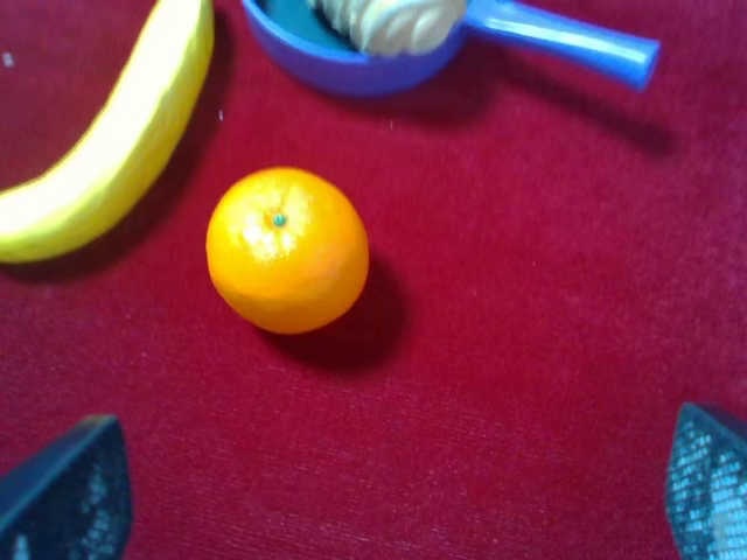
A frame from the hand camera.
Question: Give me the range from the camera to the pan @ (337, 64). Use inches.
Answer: 14.9 inches.

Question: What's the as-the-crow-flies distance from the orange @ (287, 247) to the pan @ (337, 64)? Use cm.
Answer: 12.5 centimetres.

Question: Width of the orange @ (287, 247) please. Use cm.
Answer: 7.8 centimetres.

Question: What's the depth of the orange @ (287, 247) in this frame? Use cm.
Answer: 30.5 centimetres.

